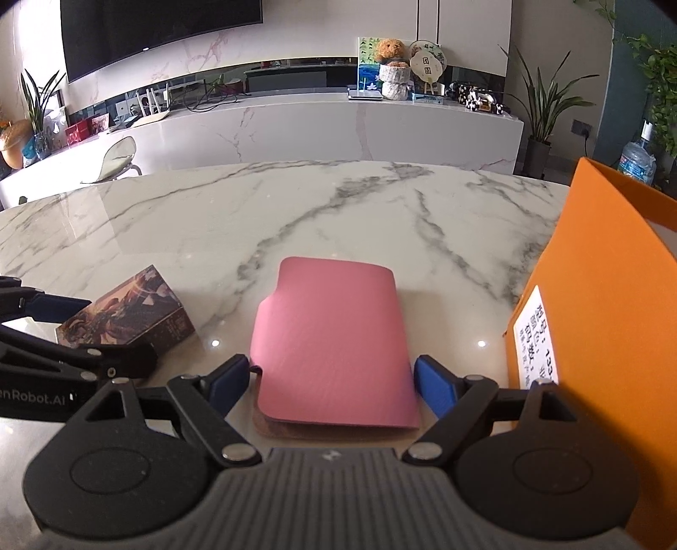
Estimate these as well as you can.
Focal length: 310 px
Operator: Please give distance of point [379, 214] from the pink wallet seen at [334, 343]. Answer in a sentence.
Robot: From point [379, 214] to the pink wallet seen at [334, 343] it is 157 millimeters.
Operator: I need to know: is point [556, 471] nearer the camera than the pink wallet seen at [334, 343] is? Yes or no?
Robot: yes
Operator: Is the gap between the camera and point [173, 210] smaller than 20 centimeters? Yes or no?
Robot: no
